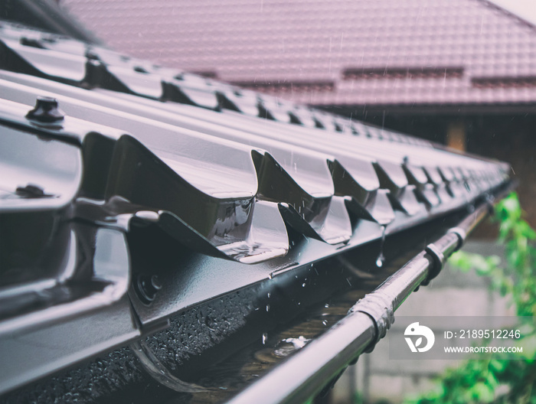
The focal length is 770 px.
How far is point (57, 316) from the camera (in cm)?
26.3
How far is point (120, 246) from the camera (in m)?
0.288
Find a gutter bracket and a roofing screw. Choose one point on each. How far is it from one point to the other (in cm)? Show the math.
Gutter bracket: at (376, 314), depth ≈ 41.2 cm
Roofing screw: at (46, 111), depth ≈ 31.4 cm
Offset in the image plane ≈ 17.7 cm
Depth offset = 41.2 - 31.4 = 9.8 cm
Straight-line distance = √(offset in the image plane² + depth offset²) = √(17.7² + 9.8²) = 20.2 cm
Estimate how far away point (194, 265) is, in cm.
34.8
